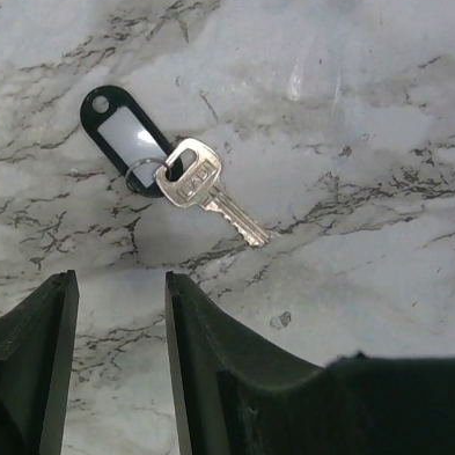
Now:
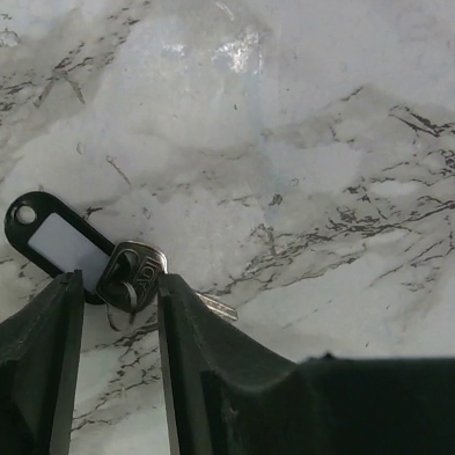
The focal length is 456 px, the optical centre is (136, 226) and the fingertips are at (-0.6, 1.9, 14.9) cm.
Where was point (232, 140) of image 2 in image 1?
[313, 91]
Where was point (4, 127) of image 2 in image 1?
[117, 55]
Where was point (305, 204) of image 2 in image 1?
[371, 159]
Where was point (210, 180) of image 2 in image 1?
[287, 124]
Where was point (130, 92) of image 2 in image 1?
[229, 36]
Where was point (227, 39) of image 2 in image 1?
[322, 0]
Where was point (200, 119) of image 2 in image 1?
[288, 69]
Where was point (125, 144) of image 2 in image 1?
[218, 82]
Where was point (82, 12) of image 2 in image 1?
out of view
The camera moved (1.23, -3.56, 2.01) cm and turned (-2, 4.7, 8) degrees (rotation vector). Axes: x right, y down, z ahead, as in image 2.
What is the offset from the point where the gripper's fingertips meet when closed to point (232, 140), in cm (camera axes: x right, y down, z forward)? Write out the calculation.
In image 1: (313, 91)
Lens distortion: small
With the camera's turn undone = (313, 91) rotated by (2, -4.7, -8) degrees = (252, 57)
Shift in y = 57 − 140 = -83 px
Pixels from centre = 57 − 226 = -169 px
Depth = (focal length × move down − pixels from centre × move ahead) / shift = (456 × (-3.56) − (-169) × 2.01) / (-83) = (-1623.36 − (-339.69)) / (-83) = -1283.67 / (-83) = 15.5 cm
Right of the camera = (x − centre x) × depth / focal length = (232 − 136) × 15.5 / 456 = 3.3 cm
Down from the camera = (y − centre y) × depth / focal length = (140 − 226) × 15.5 / 456 = -2.9 cm
Offset = (right, down, depth) − fingertips = (3.3, -2.9, 15.5) − (-0.6, 1.9, 14.9) = (3.9, -4.8, 0.6) cm
Would closing now pinch that exact spot? no
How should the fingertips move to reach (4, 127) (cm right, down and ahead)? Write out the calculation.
In image 1: (117, 55)
Lens distortion: small
With the camera's turn undone = (117, 55) rotated by (2, -4.7, -8) degrees = (54, 42)
Shift in y = 42 − 127 = -85 px
Pixels from centre = 42 − 226 = -184 px
Depth = (focal length × move down − pixels from centre × move ahead) / shift = (456 × (-3.56) − (-184) × 2.01) / (-85) = (-1623.36 − (-369.84)) / (-85) = -1253.52 / (-85) = 14.7 cm
Right of the camera = (x − centre x) × depth / focal length = (4 − 136) × 14.7 / 456 = -4.3 cm
Down from the camera = (y − centre y) × depth / focal length = (127 − 226) × 14.7 / 456 = -3.2 cm
Offset = (right, down, depth) − fingertips = (-4.3, -3.2, 14.7) − (-0.6, 1.9, 14.9) = (-3.7, -5.1, -0.2) cm
Would closing now pinch that exact spot? no
